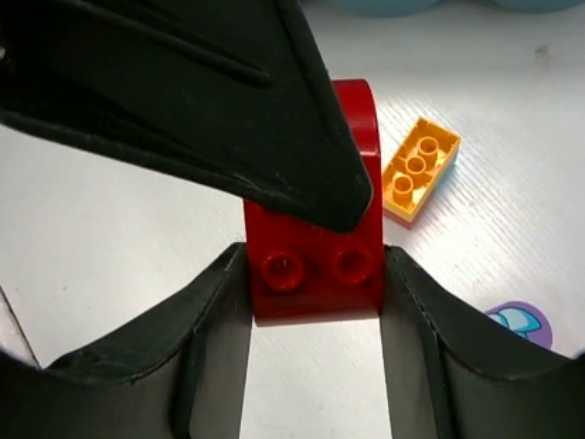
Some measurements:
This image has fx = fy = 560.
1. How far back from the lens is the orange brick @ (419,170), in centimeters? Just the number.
37.3
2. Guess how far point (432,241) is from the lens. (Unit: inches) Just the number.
15.2
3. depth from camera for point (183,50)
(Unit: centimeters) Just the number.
10.2
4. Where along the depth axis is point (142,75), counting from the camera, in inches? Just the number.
4.1
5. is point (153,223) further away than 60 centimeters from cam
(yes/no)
no
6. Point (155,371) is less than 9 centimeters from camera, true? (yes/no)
yes
